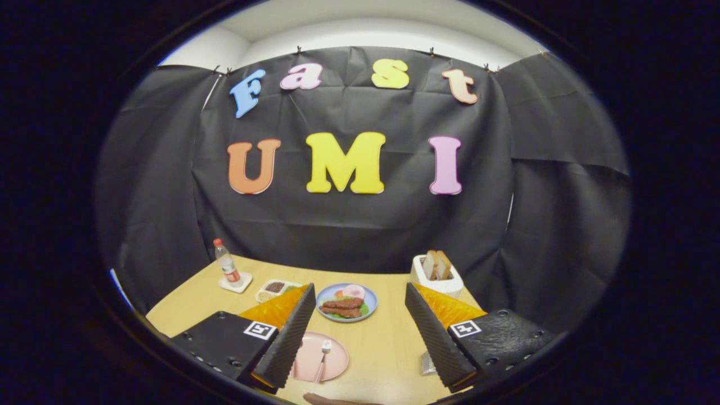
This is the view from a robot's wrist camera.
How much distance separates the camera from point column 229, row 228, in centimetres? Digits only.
79.7
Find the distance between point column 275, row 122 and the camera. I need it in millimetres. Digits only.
712
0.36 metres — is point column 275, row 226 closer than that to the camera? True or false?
false
